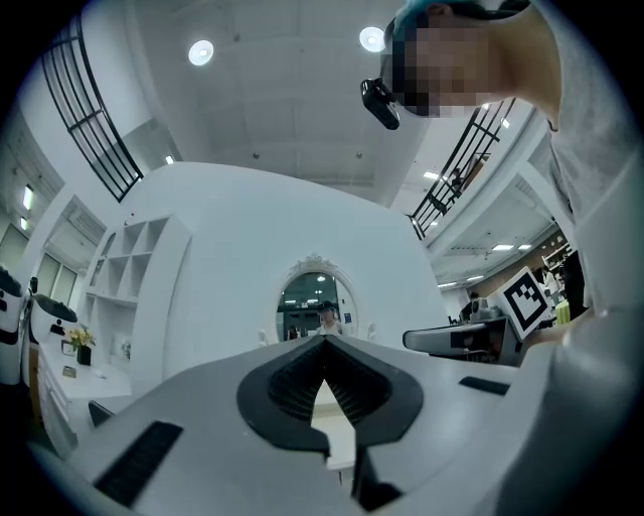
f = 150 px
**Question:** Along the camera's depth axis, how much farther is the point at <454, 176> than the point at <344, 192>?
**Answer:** 3.5 feet.

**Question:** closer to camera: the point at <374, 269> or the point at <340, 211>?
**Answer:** The point at <374, 269>.

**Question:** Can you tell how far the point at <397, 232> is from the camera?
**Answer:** 3.8 feet.

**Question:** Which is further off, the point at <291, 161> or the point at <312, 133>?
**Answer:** The point at <291, 161>.

